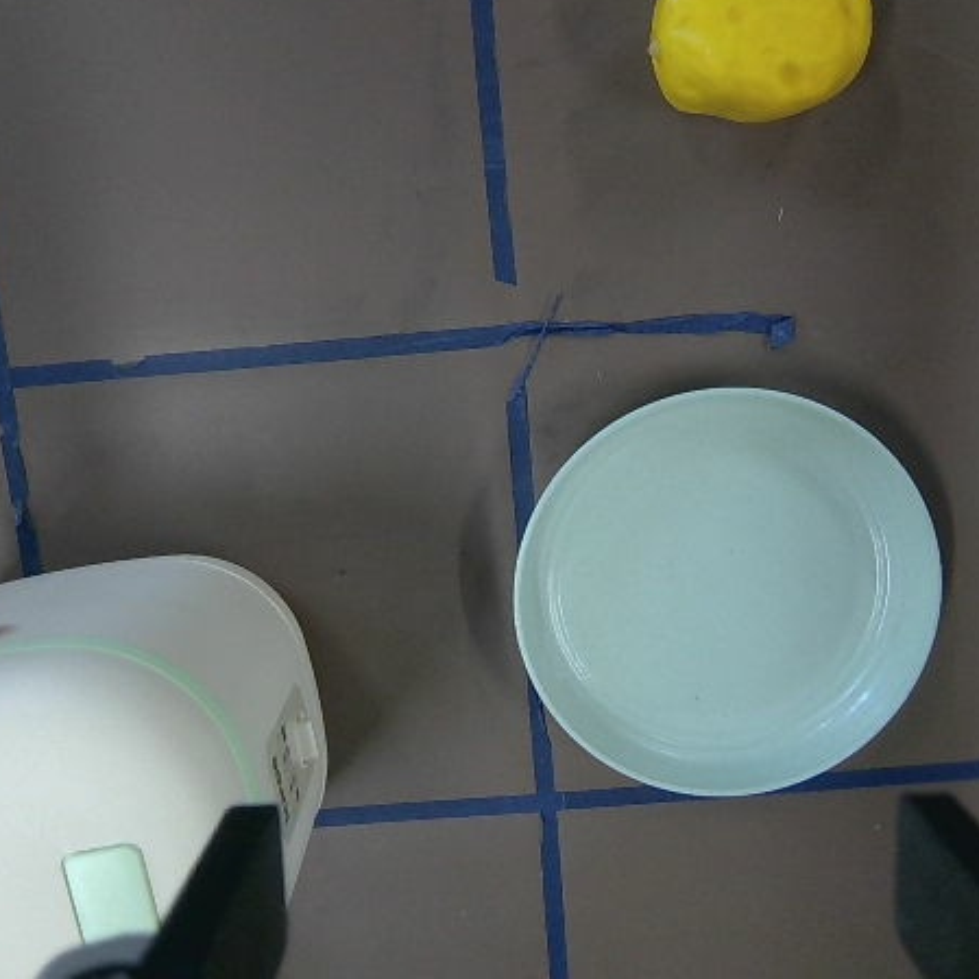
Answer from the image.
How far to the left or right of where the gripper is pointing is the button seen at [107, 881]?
About 14.1 cm to the left, I think.
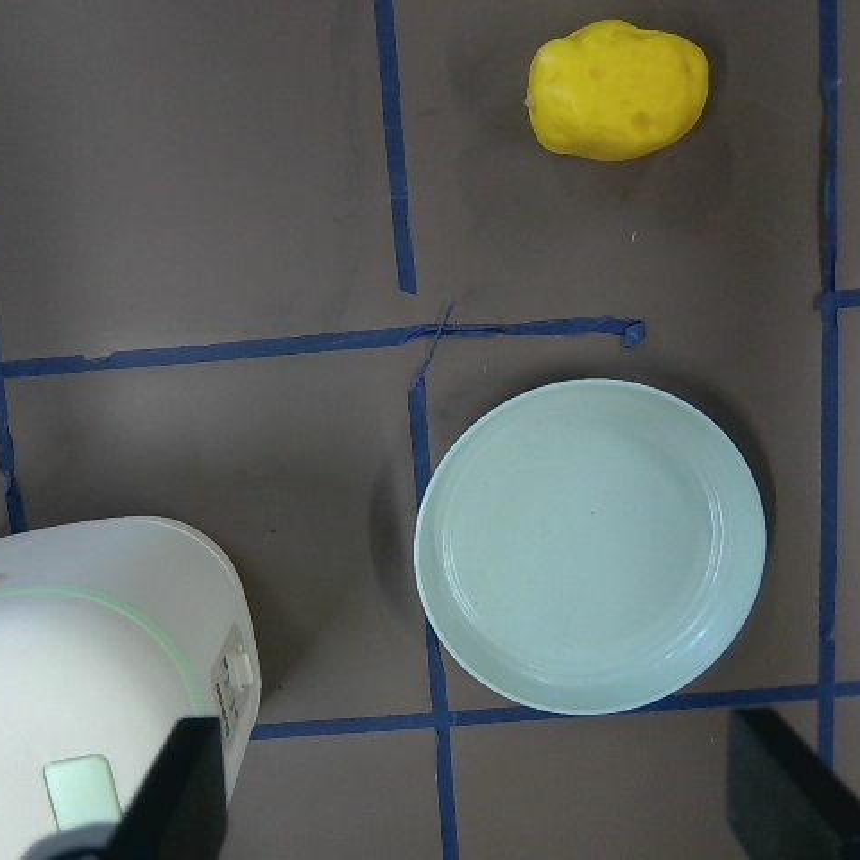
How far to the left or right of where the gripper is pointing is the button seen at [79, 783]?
About 14.1 cm to the left, I think.
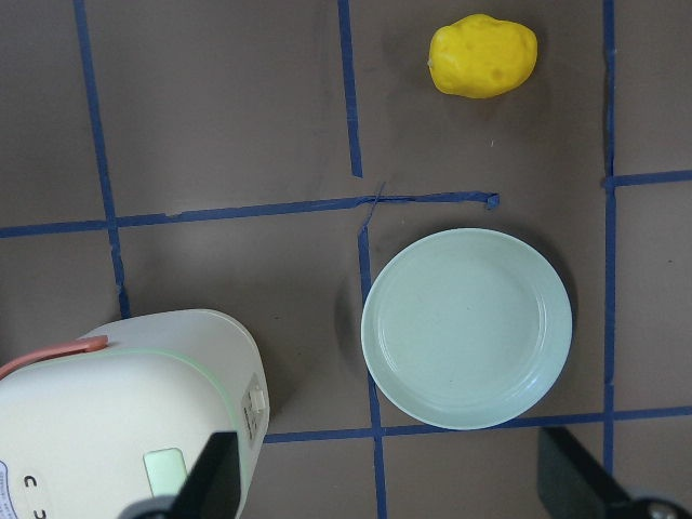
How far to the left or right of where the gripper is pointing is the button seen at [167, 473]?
About 13.3 cm to the left, I think.
